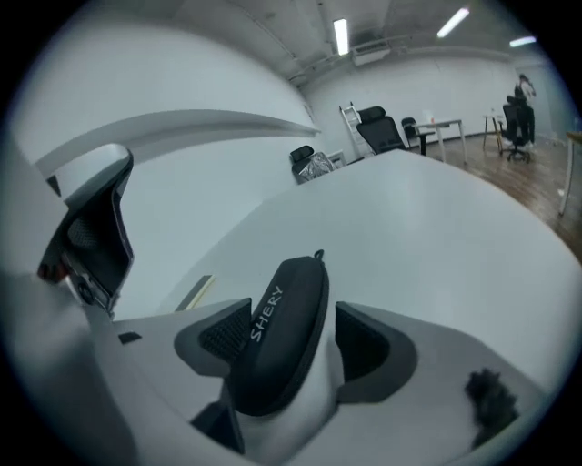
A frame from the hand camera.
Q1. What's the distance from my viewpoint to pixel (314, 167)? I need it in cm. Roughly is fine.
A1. From the lens, pixel (314, 167) is about 174 centimeters away.

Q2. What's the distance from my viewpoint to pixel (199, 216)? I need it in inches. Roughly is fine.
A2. The distance between the lens and pixel (199, 216) is 25 inches.

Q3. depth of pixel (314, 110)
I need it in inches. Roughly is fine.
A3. Seen from the camera, pixel (314, 110) lies at a depth of 131 inches.

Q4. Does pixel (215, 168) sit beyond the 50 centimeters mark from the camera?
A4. yep

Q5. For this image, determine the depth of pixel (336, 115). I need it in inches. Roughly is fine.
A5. The distance from the camera to pixel (336, 115) is 129 inches.

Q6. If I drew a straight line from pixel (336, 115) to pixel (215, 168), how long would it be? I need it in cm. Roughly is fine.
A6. Pixel (336, 115) and pixel (215, 168) are 435 centimeters apart.

